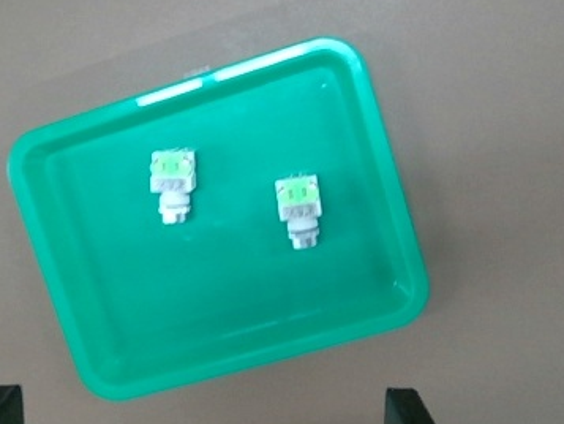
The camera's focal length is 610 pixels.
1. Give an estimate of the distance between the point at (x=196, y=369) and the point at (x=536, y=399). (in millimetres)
315mm
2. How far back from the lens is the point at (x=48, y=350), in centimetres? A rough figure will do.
59cm
